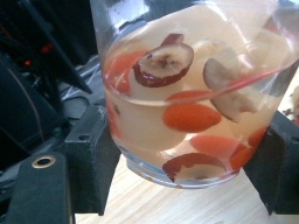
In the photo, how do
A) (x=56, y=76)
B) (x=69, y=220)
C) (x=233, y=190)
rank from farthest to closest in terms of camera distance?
(x=56, y=76), (x=233, y=190), (x=69, y=220)

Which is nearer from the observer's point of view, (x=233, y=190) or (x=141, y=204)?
(x=233, y=190)

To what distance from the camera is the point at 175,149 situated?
7.6 cm

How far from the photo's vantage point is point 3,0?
1.51 metres

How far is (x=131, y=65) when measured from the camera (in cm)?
6.6

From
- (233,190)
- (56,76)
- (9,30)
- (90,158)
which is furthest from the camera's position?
(56,76)

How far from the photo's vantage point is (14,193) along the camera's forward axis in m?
0.06

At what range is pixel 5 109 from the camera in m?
1.15

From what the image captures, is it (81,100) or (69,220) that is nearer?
(69,220)

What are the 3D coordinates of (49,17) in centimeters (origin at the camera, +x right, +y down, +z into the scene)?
(-69.0, -65.1, 175.6)

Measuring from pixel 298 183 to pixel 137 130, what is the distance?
0.05m

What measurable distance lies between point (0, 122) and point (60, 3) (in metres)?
1.00

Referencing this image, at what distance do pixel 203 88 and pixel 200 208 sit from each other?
241mm

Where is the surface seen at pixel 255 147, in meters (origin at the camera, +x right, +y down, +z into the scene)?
(0.035, 0.012, 0.083)

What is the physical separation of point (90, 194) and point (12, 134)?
129.5 centimetres

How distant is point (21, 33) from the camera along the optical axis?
1621 millimetres

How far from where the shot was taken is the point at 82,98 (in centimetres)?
172.8

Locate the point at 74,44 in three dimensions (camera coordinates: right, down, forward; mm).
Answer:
(-570, -510, 1929)

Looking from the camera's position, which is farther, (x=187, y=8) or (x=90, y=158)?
(x=90, y=158)

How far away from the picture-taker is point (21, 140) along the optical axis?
4.101 ft

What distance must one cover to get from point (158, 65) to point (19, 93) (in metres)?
1.25

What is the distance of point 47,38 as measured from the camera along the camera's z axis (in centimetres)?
125.7

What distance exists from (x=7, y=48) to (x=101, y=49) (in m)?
1.80
